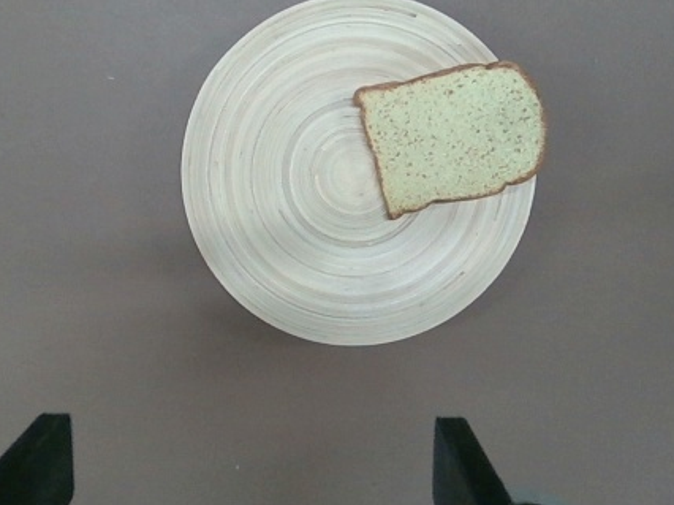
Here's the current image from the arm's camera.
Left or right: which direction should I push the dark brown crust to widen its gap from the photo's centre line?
right
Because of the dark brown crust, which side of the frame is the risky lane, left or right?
right
